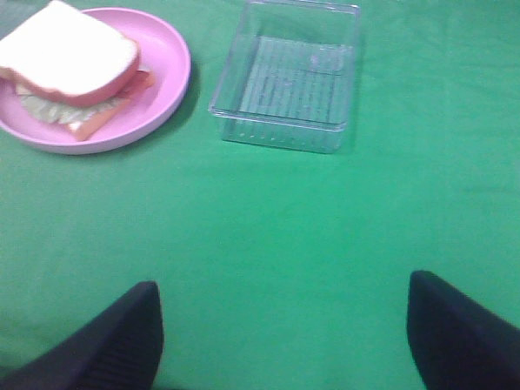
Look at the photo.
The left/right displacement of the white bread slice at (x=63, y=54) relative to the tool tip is 20.9cm to the left.
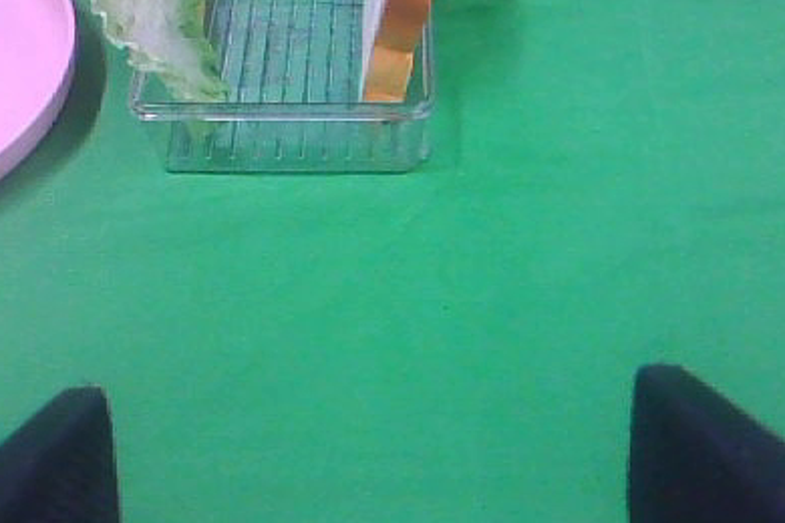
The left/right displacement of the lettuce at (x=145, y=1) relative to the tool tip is 8.6cm to the left.
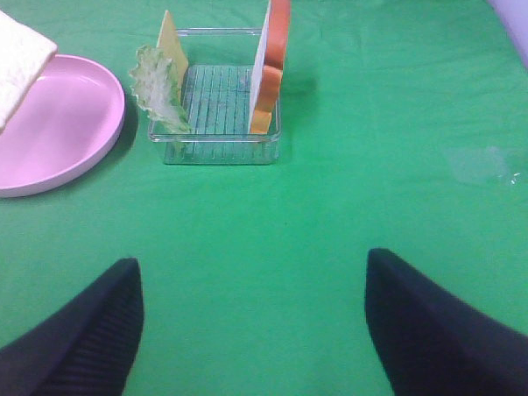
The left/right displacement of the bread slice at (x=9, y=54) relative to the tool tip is 19.0cm to the left.
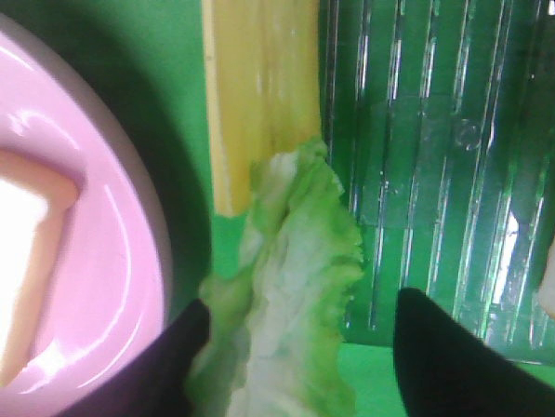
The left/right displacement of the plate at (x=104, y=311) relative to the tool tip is 8.8cm to the left.
